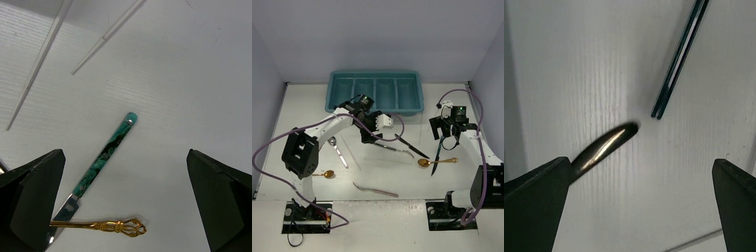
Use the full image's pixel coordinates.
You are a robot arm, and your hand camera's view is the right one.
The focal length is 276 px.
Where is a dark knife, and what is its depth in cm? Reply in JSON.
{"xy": [605, 149], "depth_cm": 23.7}
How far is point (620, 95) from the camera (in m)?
0.225
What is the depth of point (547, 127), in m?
0.239
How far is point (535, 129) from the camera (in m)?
0.241
